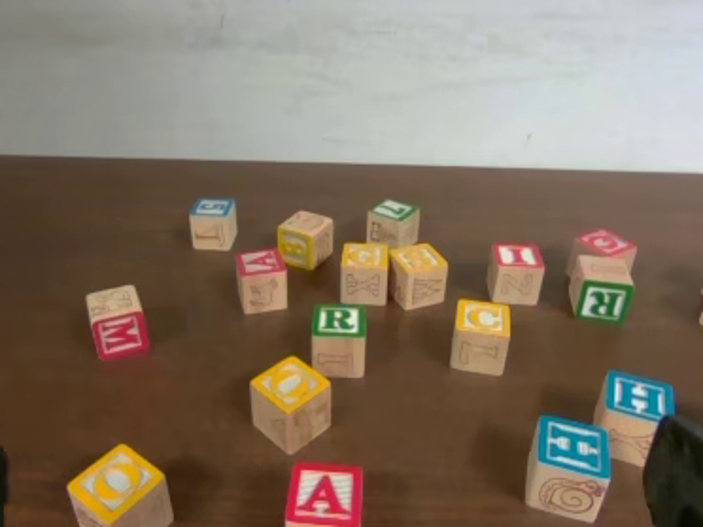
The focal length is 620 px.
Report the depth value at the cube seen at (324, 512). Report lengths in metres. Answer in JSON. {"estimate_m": 0.246}
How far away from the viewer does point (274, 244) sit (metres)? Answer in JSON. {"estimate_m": 0.483}
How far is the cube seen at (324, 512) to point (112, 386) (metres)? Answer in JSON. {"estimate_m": 0.162}
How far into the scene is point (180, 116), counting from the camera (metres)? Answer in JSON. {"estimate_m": 0.602}
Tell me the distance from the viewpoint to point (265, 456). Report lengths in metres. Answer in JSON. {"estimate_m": 0.307}
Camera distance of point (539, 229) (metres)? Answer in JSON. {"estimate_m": 0.513}
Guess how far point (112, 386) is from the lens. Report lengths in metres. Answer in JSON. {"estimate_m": 0.343}
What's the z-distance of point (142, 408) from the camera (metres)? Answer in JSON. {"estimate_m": 0.330}
